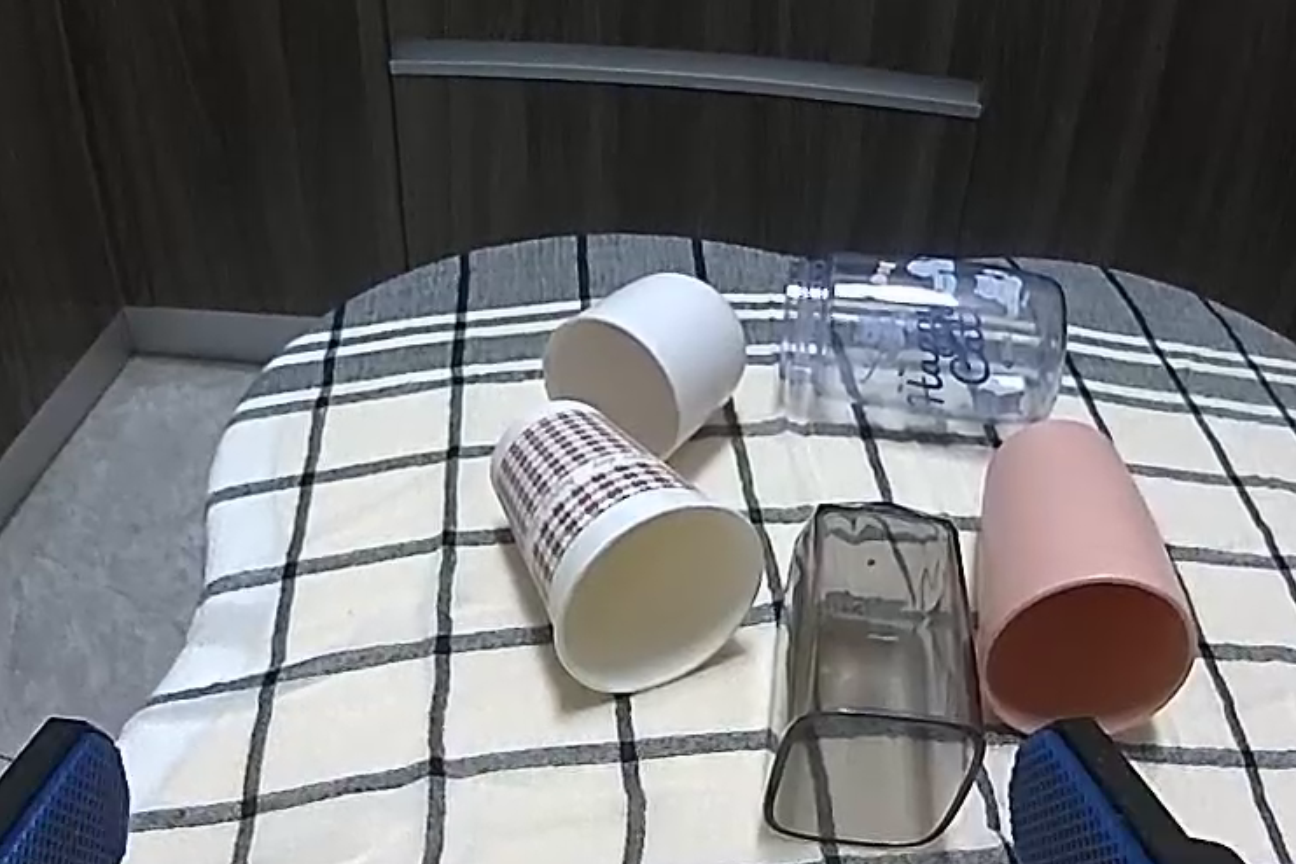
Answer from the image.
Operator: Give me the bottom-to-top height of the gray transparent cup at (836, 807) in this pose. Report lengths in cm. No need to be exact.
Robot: Approx. 6 cm.
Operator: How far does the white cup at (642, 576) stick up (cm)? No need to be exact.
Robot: Approx. 7 cm.
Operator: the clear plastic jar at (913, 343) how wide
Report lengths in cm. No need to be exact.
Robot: Approx. 7 cm.
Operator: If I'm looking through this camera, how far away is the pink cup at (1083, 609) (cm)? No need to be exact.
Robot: Approx. 34 cm.
